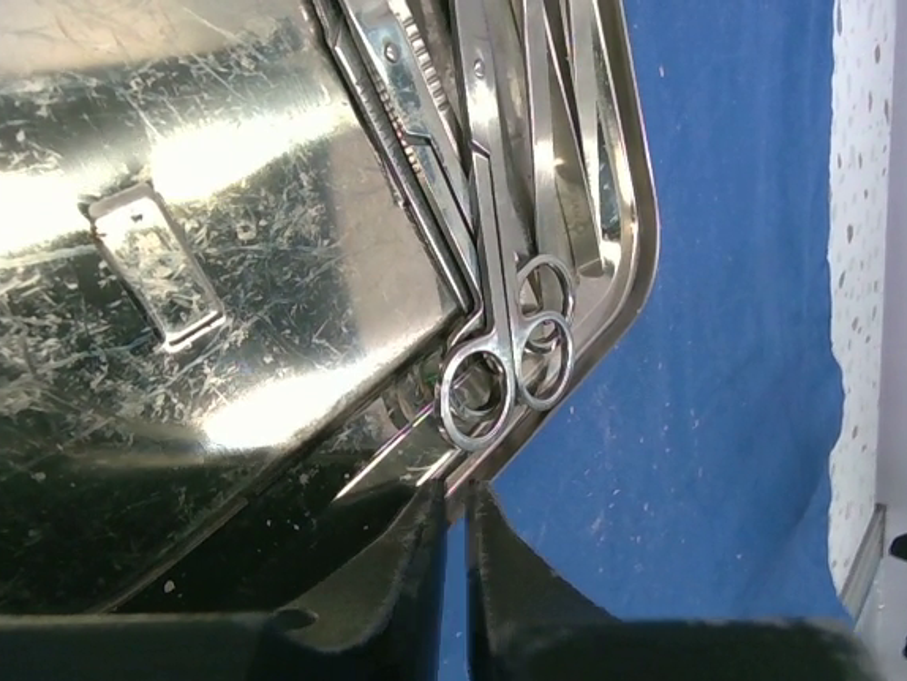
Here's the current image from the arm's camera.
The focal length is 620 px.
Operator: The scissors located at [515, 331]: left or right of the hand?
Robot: It's right for the scissors located at [515, 331].
